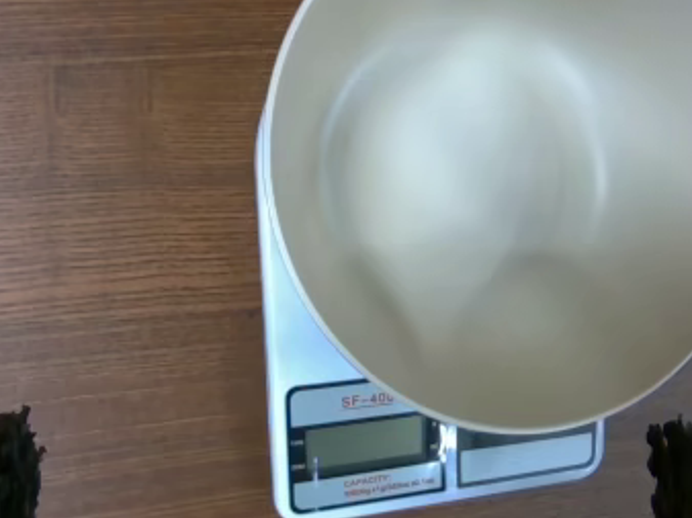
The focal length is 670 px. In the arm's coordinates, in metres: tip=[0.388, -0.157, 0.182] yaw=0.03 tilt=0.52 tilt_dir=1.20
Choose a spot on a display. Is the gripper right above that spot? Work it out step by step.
Display: pixel (381, 443)
Going straight down, the gripper lands at: (261, 313)
Gap right in the picture ≈ 0.051 m
Gap up in the picture ≈ -0.055 m
Picture right, in the arm's axes = (cos(yaw), sin(yaw)) = (cos(0.03), sin(0.03)) = (1.000, 0.030)
Picture up, in the arm's axes = (-sin(yaw), cos(yaw)) = (-0.030, 1.000)
Move = gap right × picture right + gap up × picture up = 0.051 × (1.000, 0.030) + (-0.055) × (-0.030, 1.000) = (0.053, -0.053) m
New position = tip + move = (0.388, -0.157) + (0.053, -0.053) = (0.441, -0.210) m
Length of the move = √(0.053² + (-0.053)²) = 0.075 m
Lined up (within 0.02 m)? 0.075 ≥ 0.02, so no
